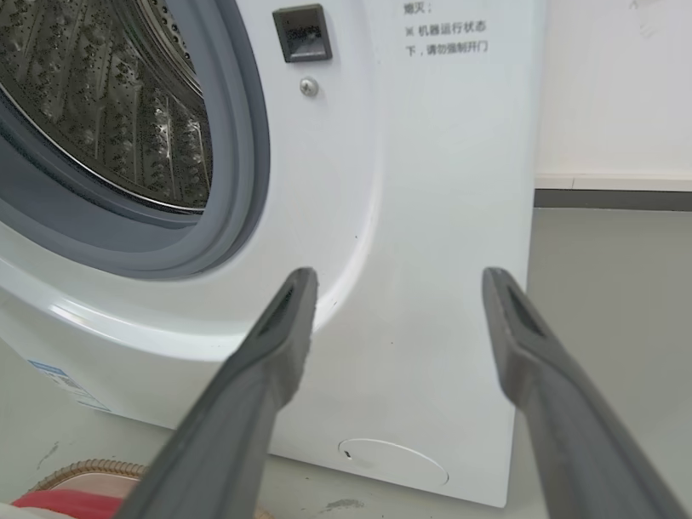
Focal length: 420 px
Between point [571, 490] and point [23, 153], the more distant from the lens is point [23, 153].
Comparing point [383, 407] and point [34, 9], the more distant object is point [34, 9].
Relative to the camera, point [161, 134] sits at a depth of 62.8 cm.
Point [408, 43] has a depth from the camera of 15.3 cm.
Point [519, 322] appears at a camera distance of 8.7 cm.
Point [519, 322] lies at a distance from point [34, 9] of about 67.8 cm.
